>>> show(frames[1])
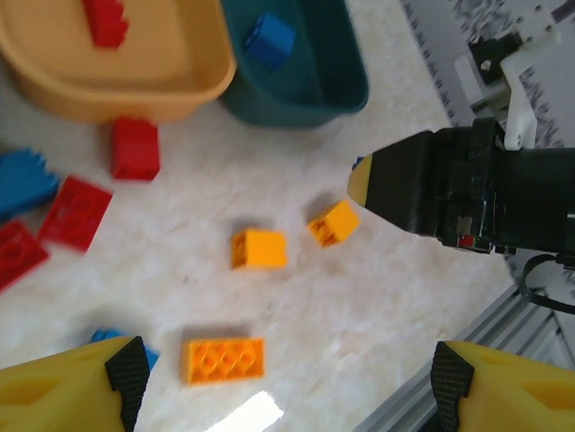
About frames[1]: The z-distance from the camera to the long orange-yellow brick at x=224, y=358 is 29.3 cm.
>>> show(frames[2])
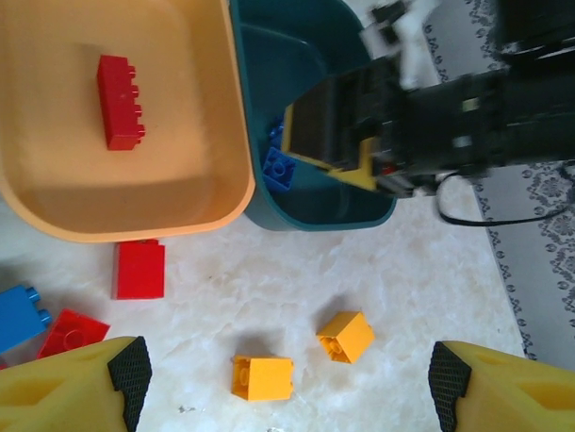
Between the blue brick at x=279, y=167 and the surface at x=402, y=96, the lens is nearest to the surface at x=402, y=96.
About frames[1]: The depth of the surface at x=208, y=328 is 30.8 cm.
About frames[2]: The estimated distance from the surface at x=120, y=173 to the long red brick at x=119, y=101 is 5.5 cm.
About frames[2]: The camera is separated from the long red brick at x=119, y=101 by 27.4 cm.
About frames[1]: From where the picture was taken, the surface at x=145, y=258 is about 29.5 cm away.
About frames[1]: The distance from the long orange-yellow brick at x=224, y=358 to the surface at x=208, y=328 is 3.0 cm.
